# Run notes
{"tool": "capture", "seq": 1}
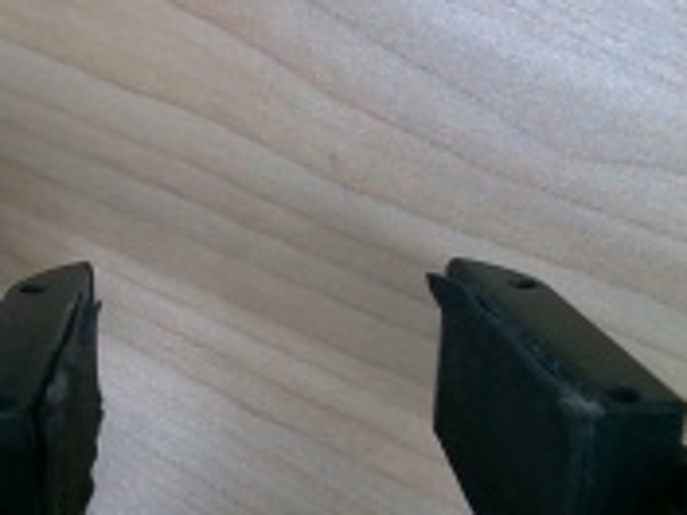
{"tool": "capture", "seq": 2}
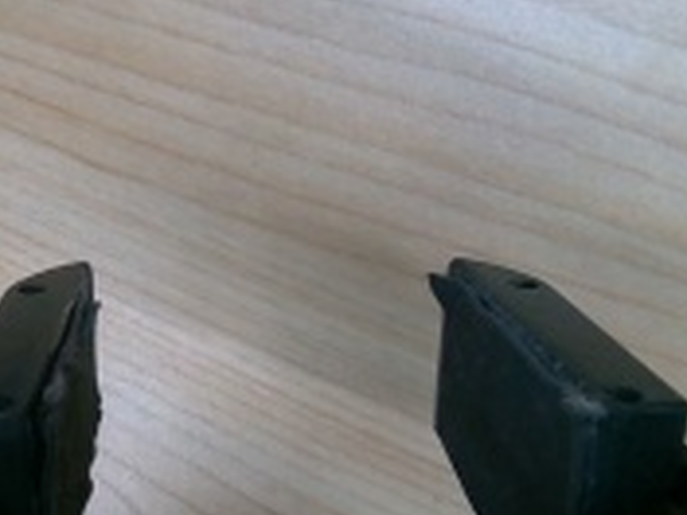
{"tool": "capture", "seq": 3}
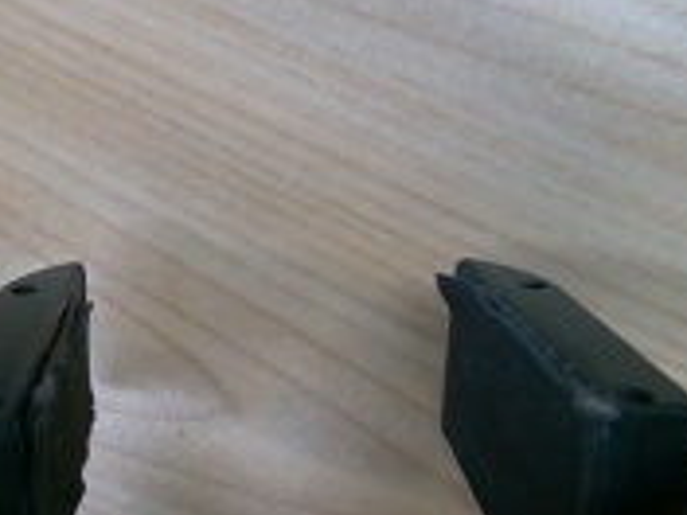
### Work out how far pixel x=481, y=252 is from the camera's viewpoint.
Close to 118 mm.

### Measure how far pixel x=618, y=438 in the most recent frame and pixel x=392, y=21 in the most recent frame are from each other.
Looks like 65 mm.

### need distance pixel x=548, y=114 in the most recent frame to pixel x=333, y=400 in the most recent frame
It's about 47 mm.

